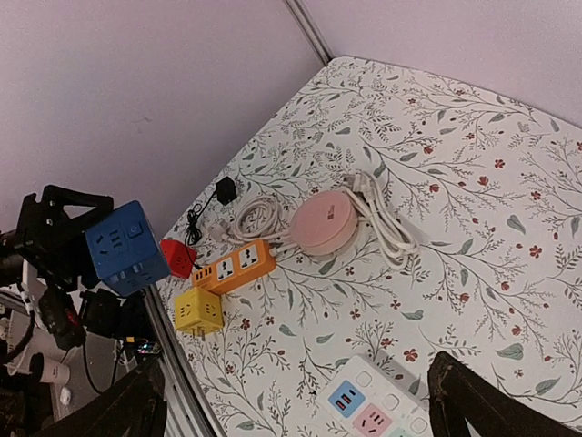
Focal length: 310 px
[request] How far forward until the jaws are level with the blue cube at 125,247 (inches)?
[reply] Around 5.5 in to go.
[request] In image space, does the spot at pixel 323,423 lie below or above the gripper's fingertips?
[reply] The spot at pixel 323,423 appears below the gripper's fingertips in the picture.
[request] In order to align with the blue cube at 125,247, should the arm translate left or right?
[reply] Left for the blue cube at 125,247.
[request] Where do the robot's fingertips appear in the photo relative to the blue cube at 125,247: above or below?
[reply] The robot's fingertips appear below the blue cube at 125,247 in the photo.
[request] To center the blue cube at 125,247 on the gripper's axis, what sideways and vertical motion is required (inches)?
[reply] Go 5.5 in left and 1.4 in down.
